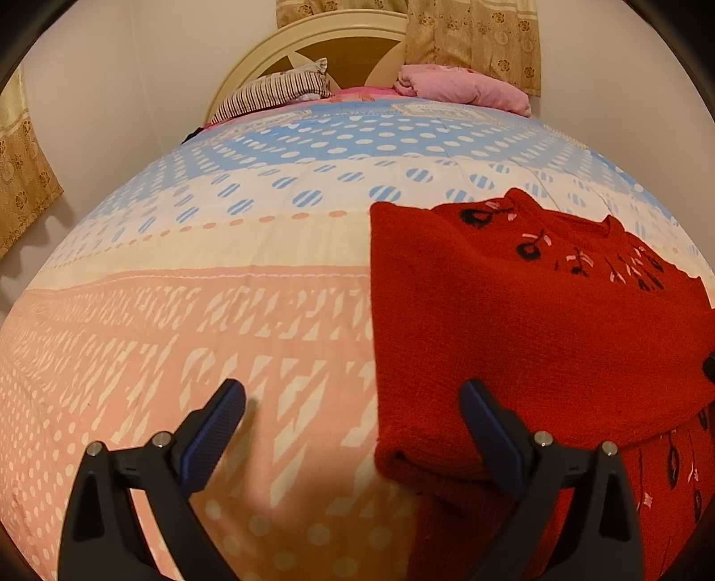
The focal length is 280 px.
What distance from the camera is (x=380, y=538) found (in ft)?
0.253

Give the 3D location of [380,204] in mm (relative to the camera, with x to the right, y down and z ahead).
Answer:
(22, -71, 184)

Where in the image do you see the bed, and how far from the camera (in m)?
[187, 313], 0.166 m

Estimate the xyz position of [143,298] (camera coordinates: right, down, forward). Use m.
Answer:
(-0.173, -0.005, 0.183)

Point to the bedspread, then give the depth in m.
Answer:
(223,313), 0.163 m

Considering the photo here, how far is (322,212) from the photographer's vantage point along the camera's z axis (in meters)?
0.231

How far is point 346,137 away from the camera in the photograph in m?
0.421

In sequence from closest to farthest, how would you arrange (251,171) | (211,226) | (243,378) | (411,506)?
(411,506) < (243,378) < (211,226) < (251,171)

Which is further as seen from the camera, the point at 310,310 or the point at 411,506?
the point at 310,310

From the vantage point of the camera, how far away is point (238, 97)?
0.990m

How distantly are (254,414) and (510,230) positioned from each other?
0.226 metres

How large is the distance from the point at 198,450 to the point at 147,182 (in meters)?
0.708

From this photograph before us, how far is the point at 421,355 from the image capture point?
12.0 cm

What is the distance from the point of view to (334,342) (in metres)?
0.141

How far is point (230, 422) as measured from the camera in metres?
0.094

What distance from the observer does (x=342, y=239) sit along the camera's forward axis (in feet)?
0.662

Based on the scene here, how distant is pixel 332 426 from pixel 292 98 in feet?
4.556

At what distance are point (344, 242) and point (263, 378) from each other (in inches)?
4.52

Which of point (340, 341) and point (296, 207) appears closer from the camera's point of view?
point (340, 341)
